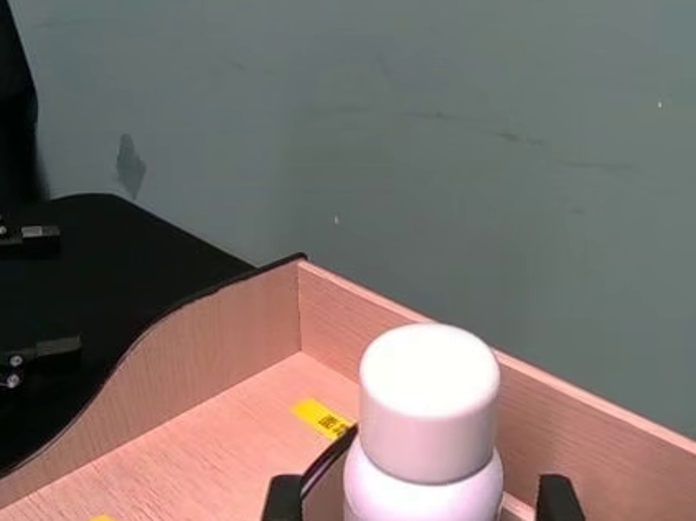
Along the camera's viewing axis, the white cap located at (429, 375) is 15.7 centimetres out.
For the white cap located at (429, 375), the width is 3.2 centimetres.
